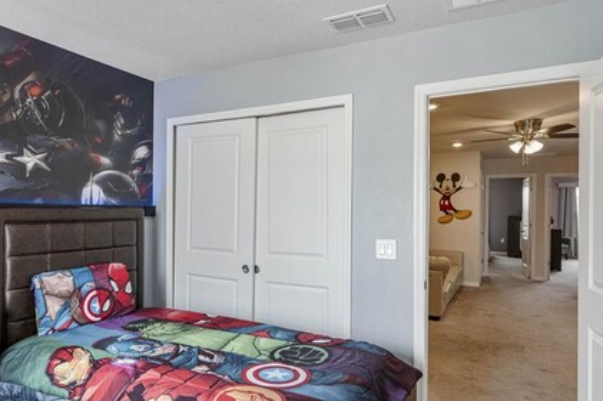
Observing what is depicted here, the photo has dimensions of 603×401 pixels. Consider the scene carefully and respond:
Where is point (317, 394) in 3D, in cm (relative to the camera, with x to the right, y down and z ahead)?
(6, 78, 166)

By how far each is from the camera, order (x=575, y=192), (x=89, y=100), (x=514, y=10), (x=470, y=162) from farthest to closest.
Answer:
(x=575, y=192)
(x=470, y=162)
(x=89, y=100)
(x=514, y=10)

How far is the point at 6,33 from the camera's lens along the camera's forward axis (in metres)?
2.53

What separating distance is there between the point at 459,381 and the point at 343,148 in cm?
224

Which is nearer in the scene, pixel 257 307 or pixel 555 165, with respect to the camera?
pixel 257 307

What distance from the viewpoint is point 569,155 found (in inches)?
339

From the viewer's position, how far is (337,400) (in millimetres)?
1636

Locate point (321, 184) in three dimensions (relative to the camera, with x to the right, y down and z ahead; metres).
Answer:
(0.13, -0.12, 3.05)

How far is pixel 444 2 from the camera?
239 centimetres

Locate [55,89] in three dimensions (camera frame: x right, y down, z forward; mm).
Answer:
(-1747, -783, 2836)

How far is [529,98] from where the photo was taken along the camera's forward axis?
4308 mm

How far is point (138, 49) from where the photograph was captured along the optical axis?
296 centimetres

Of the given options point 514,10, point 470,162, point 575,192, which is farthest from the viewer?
point 575,192

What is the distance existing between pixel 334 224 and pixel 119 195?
70.3 inches

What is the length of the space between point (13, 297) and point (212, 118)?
6.30ft

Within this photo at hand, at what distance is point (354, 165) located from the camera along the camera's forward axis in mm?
2902

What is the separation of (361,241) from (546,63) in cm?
146

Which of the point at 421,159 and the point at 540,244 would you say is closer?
the point at 421,159

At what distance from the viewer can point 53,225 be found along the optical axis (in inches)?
104

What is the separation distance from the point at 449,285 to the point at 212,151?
4.31 m

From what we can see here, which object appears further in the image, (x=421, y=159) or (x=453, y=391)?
(x=453, y=391)

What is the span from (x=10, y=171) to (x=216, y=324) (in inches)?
65.1

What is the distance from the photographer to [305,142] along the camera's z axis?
3.13 meters
